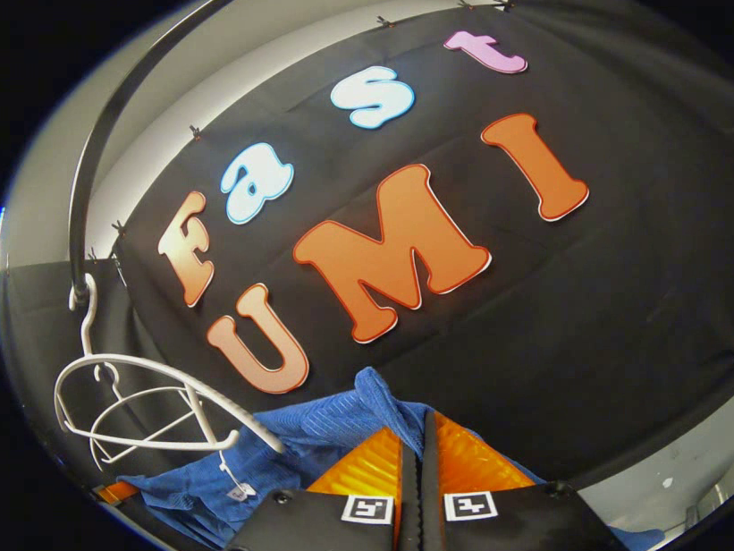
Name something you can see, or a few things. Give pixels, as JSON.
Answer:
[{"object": "garment", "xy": [339, 419]}, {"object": "black rail", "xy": [105, 133]}]

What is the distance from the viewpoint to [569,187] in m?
0.519

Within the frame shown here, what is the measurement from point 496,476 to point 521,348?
22.67 inches

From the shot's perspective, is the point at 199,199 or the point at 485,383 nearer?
the point at 485,383

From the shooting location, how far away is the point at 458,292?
1.937 feet

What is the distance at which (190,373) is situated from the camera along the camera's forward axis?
726mm

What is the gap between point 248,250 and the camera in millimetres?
749

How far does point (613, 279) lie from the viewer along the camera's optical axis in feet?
1.583

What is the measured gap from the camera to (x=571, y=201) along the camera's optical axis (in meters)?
0.518

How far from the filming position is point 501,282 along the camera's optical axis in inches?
22.21

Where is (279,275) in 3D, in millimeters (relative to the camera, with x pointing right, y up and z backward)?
(-226, 3, -716)

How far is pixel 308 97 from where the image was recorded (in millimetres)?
732

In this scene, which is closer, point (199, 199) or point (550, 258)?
point (550, 258)

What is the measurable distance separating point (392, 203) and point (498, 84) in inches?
20.53

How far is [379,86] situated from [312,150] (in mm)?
299

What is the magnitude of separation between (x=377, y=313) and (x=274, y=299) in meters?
0.278

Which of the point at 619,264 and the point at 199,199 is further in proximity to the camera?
the point at 199,199

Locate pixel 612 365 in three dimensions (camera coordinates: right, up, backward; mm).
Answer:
(601, -249, -483)
